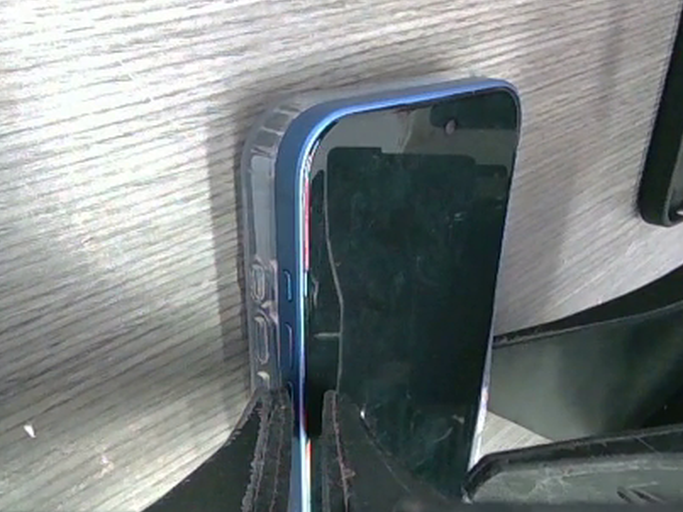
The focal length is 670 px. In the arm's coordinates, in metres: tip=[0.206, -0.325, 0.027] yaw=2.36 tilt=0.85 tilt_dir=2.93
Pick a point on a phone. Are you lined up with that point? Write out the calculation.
Phone: pixel (377, 187)
Spot straight below the gripper: (260, 381)
Offset right in the image ≈ 0.014 m
Offset up in the image ≈ 0.048 m
Image right, in the arm's axes = (cos(yaw), sin(yaw)) = (cos(2.36), sin(2.36)) = (-0.710, 0.704)
Image up, in the arm's axes = (-sin(yaw), cos(yaw)) = (-0.704, -0.710)
Move = offset right × image right + offset up × image up = 0.014 × (-0.710, 0.704) + 0.048 × (-0.704, -0.710) = (-0.044, -0.024) m
Target = tip + move = (0.206, -0.325) + (-0.044, -0.024) = (0.162, -0.349) m
Distance to move = √((-0.044)² + (-0.024)²) = 0.050 m
Lined up (within 0.02 m)? 0.050 ≥ 0.02, so no
